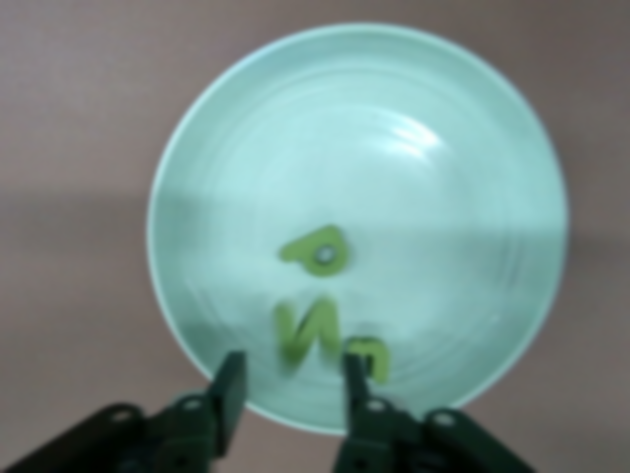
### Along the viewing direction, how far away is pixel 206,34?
Approximately 0.185 meters

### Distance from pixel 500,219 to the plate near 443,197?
Approximately 0.031 meters

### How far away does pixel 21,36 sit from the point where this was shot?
Approximately 0.183 meters

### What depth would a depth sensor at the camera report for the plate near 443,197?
Approximately 0.198 meters

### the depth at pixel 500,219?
Approximately 0.196 meters

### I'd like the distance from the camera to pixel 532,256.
Approximately 0.191 meters

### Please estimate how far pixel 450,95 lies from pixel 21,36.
Approximately 0.208 meters

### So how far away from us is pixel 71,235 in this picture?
Approximately 0.203 meters

